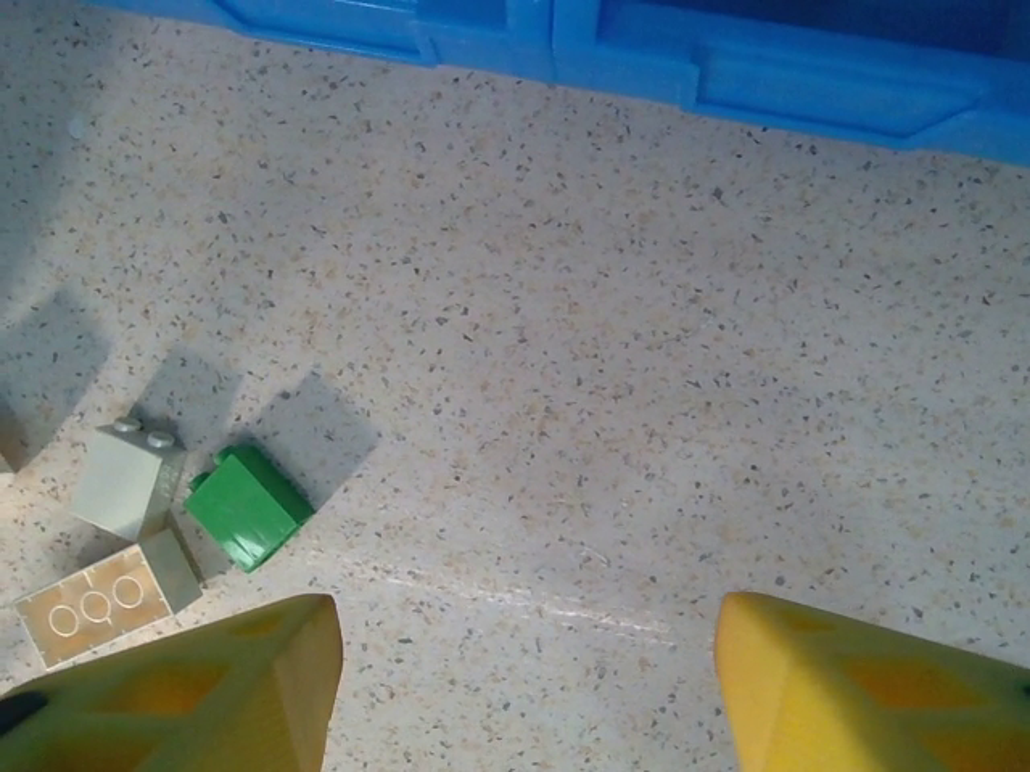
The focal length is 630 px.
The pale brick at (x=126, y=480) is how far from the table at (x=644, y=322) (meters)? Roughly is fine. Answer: About 0.21 meters, straight-line.
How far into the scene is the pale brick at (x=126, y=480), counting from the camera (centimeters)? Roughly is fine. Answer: Its depth is about 25 centimeters.
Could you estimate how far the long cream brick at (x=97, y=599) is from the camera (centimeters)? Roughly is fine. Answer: I'd say 25 centimeters.
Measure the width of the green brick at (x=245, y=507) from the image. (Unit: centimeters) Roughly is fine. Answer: I'd estimate 4 centimeters.
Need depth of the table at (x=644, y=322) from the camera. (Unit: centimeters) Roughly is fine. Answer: Its depth is about 23 centimeters.
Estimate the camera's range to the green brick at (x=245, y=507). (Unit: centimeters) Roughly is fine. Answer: Somewhere near 24 centimeters.
